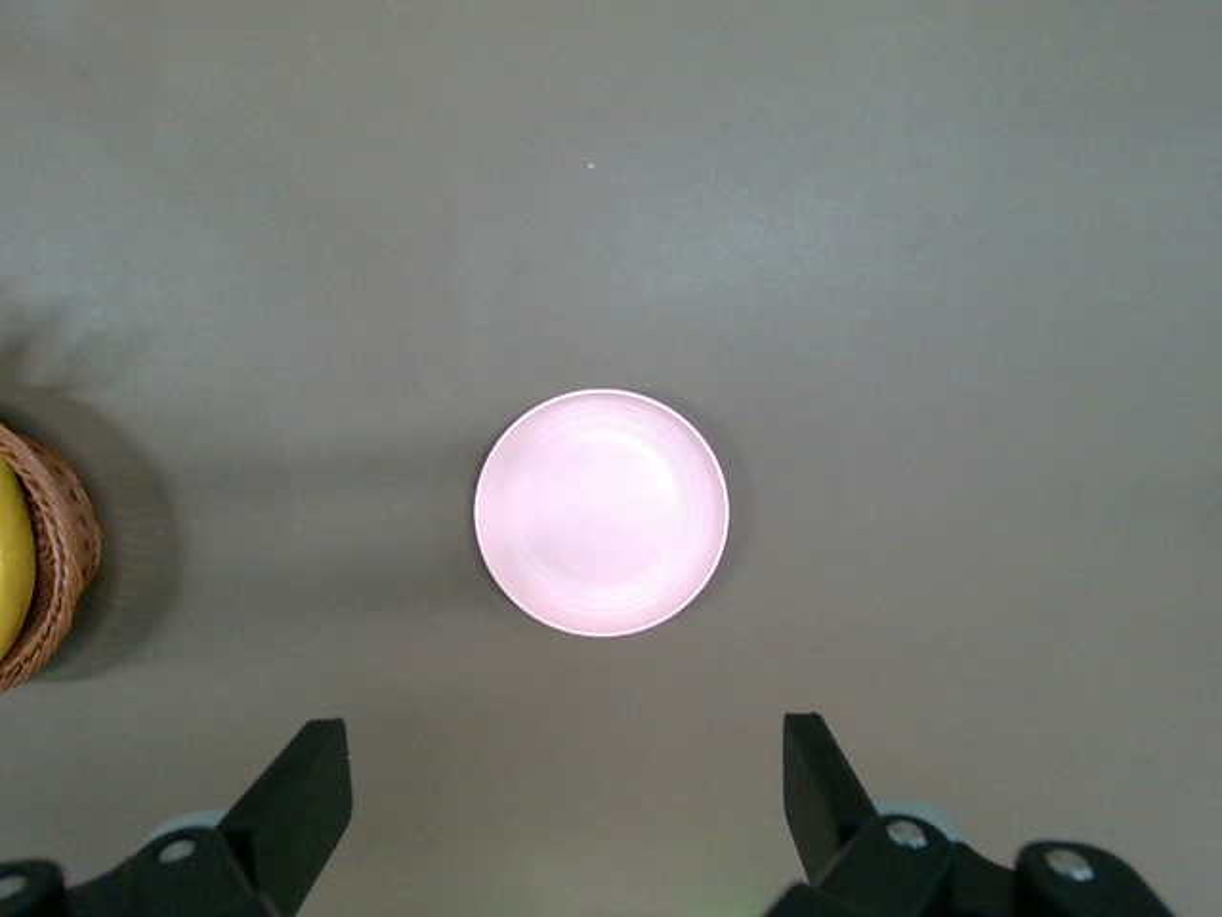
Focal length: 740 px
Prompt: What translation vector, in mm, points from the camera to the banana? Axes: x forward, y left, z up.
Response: (552, 453, -42)

